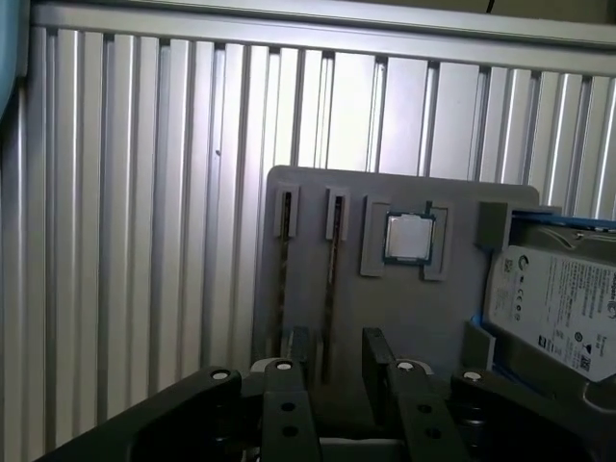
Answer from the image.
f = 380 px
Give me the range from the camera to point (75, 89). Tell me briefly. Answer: Looks like 27.4 cm.
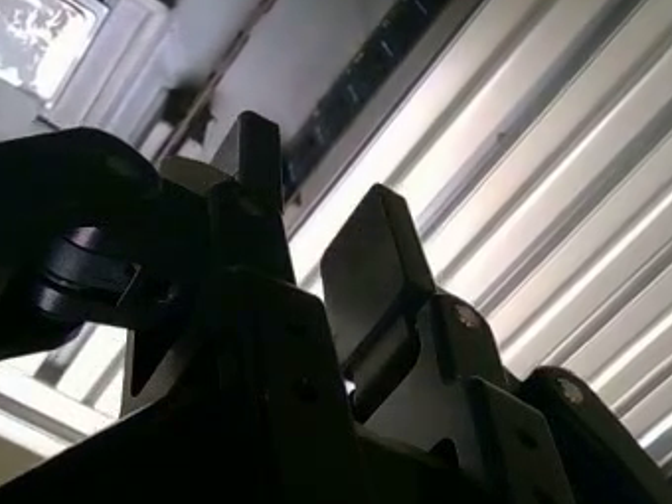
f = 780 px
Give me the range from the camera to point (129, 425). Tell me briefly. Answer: Looks like 8.0 cm.
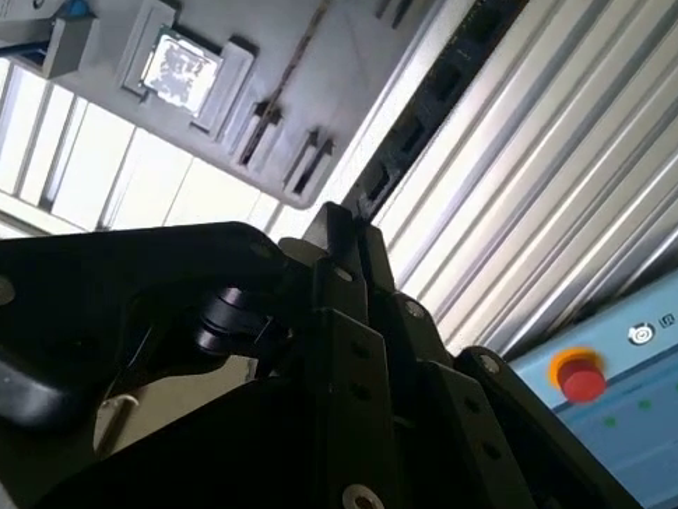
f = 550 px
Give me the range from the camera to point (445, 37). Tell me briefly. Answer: Looks like 31.7 cm.
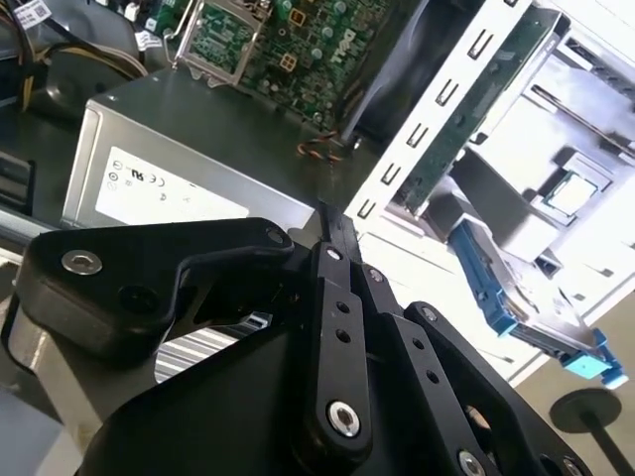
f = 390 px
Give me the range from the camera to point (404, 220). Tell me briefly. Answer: Looks like 40.0 cm.
